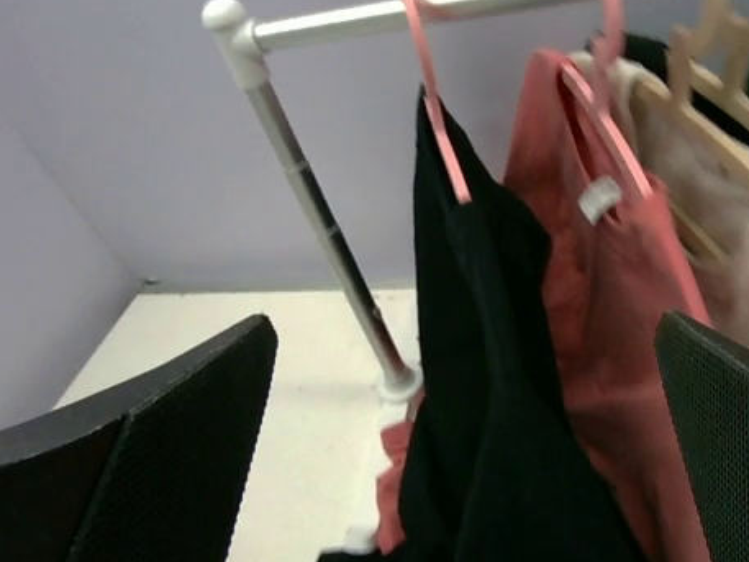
Q1. how far do I still have to push forward to be even with the shirt at pixel x=617, y=271
Give it in cm. Number only.
A1. 20.5

Q2. How far is the t-shirt at pixel x=515, y=530 from the end effector fingertips? Give it in cm. Number only.
A2. 29.3

Q3. How big is the sideways gap from the hand to the shirt at pixel x=617, y=271, and which way? Give it in cm.
A3. 10.9 right

Q4. How far are the pincers' tips from the white label? Give it in cm. Number only.
A4. 34.5

